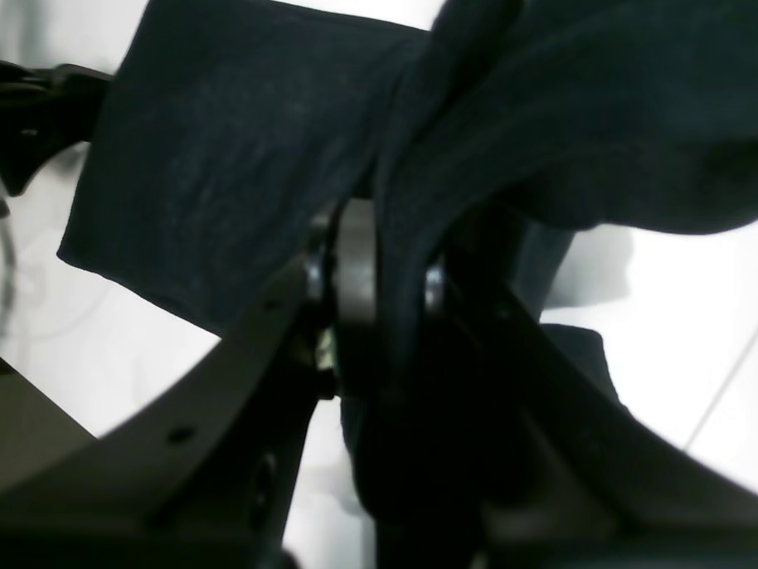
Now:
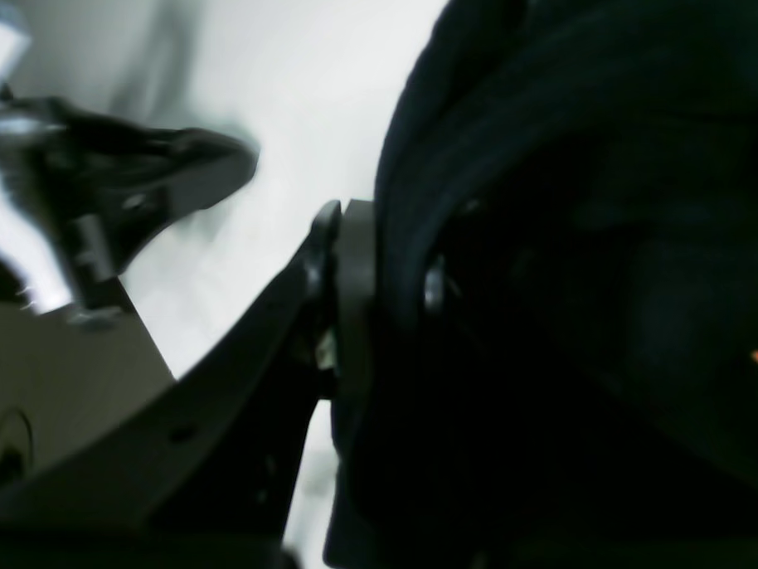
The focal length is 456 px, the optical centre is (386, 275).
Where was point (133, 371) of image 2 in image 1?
[9, 451]
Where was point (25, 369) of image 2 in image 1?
out of view
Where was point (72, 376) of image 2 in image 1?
out of view
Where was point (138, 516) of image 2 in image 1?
on the gripper
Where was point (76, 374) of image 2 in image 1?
out of view
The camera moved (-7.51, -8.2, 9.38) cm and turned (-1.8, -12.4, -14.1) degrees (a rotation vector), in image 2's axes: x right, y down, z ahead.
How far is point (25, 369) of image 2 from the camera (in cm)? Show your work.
In image 1: out of view, so can't triangulate
Depth ≈ 175.7 cm
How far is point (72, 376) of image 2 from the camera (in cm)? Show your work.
In image 1: out of view, so can't triangulate
Depth ≈ 160.5 cm
